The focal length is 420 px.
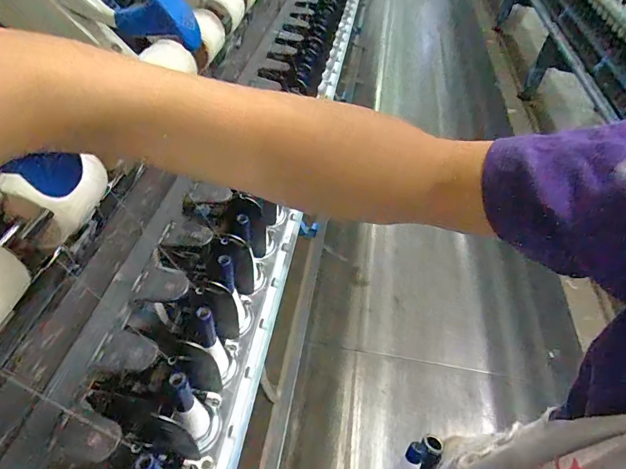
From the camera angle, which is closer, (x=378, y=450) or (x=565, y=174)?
(x=565, y=174)

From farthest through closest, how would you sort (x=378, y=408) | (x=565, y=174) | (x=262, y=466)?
(x=378, y=408) > (x=262, y=466) > (x=565, y=174)

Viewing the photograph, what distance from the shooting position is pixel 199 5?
371 mm

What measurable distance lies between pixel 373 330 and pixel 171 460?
1.13m

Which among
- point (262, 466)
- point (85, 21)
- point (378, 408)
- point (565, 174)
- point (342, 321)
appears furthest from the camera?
point (342, 321)

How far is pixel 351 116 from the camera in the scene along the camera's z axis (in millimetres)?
212

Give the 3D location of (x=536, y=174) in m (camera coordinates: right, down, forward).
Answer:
(0.119, -0.032, 0.219)

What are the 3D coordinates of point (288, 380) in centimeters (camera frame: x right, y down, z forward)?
(-7.5, 45.9, 131.4)

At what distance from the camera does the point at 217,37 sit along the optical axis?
14.75 inches

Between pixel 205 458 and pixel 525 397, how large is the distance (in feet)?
4.19

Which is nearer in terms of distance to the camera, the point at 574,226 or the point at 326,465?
the point at 574,226

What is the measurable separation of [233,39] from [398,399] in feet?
3.73

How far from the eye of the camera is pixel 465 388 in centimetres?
136.2

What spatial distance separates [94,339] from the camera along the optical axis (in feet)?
1.22

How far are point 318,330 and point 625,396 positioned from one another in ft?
3.96

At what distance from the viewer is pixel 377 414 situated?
4.126 ft

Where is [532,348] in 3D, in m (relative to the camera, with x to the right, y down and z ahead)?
(0.727, 0.378, 1.363)

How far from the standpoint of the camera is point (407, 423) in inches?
49.06

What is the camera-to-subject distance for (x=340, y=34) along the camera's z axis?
126.7 centimetres

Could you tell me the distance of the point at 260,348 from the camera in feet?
1.78

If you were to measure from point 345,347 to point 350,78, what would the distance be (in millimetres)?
1718

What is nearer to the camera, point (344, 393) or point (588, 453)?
point (588, 453)
